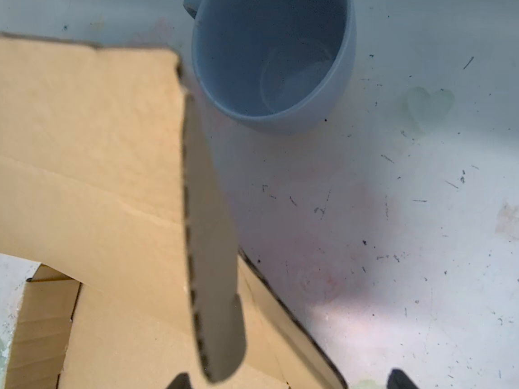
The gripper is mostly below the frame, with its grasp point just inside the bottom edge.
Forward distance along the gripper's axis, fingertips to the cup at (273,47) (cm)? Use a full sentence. Looking down the gripper's axis, the fingertips are behind the cup at (273,47) by 24.5 cm.
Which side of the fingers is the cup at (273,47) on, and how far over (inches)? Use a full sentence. The off-center distance of the cup at (273,47) from the gripper centerline is 0.4 in left.
